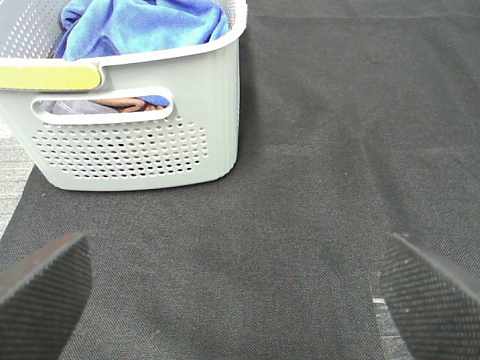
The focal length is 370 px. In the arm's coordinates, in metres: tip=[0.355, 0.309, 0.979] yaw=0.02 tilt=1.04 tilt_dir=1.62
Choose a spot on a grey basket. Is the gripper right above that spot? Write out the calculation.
Grey basket: pixel (135, 143)
Spot straight below the gripper: below the picture
Offset right in the picture ≈ -0.106 m
Offset up in the picture ≈ 0.195 m
Picture right, in the arm's axes = (cos(yaw), sin(yaw)) = (cos(0.02), sin(0.02)) = (1.000, 0.020)
Picture up, in the arm's axes = (-sin(yaw), cos(yaw)) = (-0.020, 1.000)
Move = offset right × picture right + offset up × picture up = -0.106 × (1.000, 0.020) + 0.195 × (-0.020, 1.000) = (-0.110, 0.193) m
Goal = tip + move = (0.355, 0.309) + (-0.110, 0.193) = (0.245, 0.502) m
Distance to move = √((-0.110)² + 0.193²) = 0.222 m
Lined up (within 0.02 m)? 0.222 ≥ 0.02, so no
